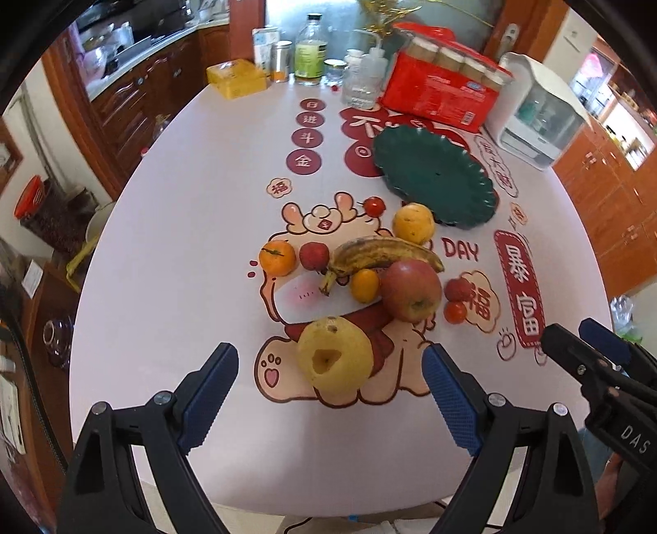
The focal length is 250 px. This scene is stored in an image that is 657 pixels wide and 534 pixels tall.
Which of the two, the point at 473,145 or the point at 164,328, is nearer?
the point at 164,328

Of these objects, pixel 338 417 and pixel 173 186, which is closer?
pixel 338 417

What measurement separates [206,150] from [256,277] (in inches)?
10.30

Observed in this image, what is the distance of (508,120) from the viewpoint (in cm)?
41.9

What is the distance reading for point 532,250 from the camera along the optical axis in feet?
1.21

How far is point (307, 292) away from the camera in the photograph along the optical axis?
280mm

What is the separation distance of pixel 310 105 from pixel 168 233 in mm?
386

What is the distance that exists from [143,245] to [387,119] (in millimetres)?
519

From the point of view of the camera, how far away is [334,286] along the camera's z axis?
0.29 meters

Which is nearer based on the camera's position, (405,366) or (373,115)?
(405,366)

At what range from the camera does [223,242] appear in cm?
29.2

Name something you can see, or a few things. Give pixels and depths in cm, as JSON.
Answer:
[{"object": "tangerine", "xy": [277, 256], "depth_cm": 25.7}, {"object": "green scalloped plate", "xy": [431, 176], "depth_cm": 38.2}, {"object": "spotted banana", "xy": [381, 253], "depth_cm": 27.8}, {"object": "dented yellow pear", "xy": [335, 362], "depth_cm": 20.3}, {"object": "kumquat", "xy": [364, 285], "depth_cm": 26.5}, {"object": "yellow fruit", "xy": [412, 224], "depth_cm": 28.2}]

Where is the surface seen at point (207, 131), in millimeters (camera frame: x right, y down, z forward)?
(-225, -277, 379)

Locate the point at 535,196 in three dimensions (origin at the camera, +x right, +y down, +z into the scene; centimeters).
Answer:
(53.0, -20.9, 45.3)

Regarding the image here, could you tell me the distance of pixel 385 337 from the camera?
0.889 ft

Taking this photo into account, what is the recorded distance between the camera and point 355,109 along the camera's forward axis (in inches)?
18.04

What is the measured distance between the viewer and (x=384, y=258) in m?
0.28

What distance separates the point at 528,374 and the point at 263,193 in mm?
477
